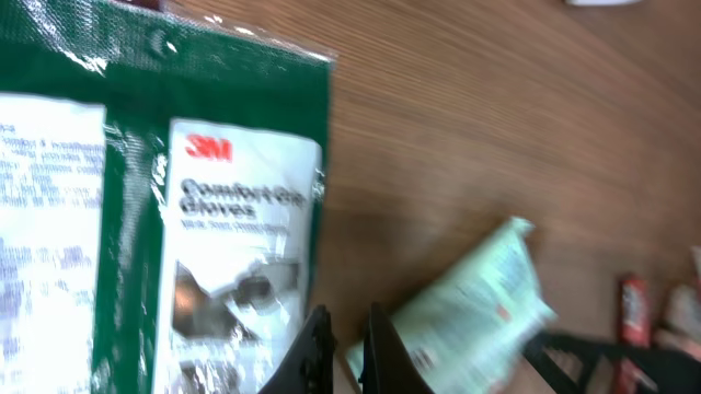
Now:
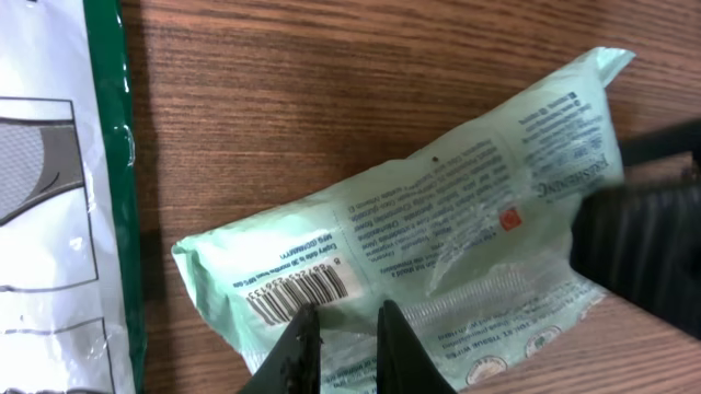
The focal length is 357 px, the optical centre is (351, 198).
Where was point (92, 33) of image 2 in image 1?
[312, 217]
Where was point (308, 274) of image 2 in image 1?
hidden
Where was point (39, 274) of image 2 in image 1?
[273, 335]
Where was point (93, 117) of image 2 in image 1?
[306, 257]
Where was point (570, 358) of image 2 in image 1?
out of view
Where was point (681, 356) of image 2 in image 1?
out of view
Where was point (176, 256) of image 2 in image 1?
hidden
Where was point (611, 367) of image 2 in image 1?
out of view
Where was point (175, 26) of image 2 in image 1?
[336, 208]
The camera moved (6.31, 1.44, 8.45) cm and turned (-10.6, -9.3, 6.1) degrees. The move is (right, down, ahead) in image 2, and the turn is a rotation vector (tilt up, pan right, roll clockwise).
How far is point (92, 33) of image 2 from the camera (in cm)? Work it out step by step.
Same point in image 1: (312, 217)
Lens distortion: small
Without the rotation = (312, 217) rotated by (10.6, 9.3, -6.1) degrees = (369, 152)
Shift in x = 369 - 92 = 277 px
Pixels from centre = 369 - 351 = 18 px
Depth = (focal length * move right - pixels from centre * move ahead) / shift = (357 * 6.31 - 18 * 8.45) / 277 = (2252.67 - 152.1) / 277 = 2100.57 / 277 = 7.6 cm
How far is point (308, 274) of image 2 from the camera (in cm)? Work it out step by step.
Same point in image 1: hidden, so can't triangulate
Depth by eye ≈ 9.4 cm
